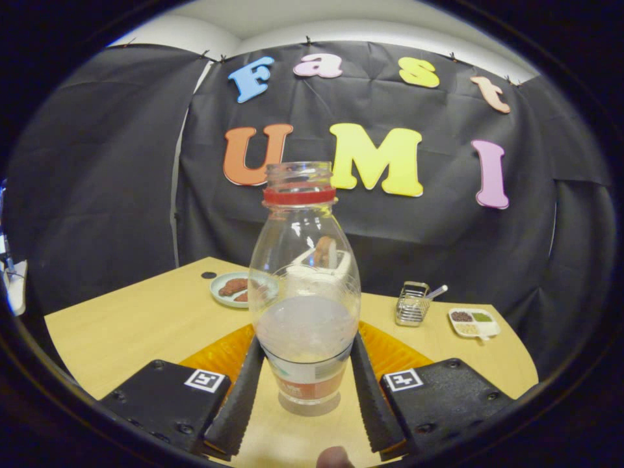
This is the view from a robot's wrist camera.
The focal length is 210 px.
Which of the spot at column 428, row 168 and the spot at column 226, row 383 is at the greater distance from the camera?
The spot at column 428, row 168
Identify the one closer to the camera: the spot at column 264, row 320 or the spot at column 390, row 260.
The spot at column 264, row 320
the spot at column 206, row 277 further from lens than the spot at column 277, row 151
No
Where along the depth axis is the spot at column 256, row 174, counting from the camera? Round it. Say it as you would aloud.
Eighty-two centimetres
